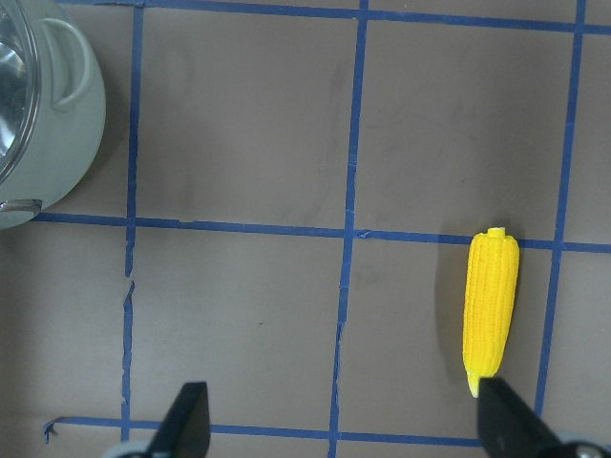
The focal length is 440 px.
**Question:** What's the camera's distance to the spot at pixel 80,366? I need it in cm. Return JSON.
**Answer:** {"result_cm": 51.4}

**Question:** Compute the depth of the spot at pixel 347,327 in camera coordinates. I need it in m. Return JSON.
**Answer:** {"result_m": 0.508}

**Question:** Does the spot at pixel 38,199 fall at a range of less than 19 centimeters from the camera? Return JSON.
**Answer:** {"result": false}

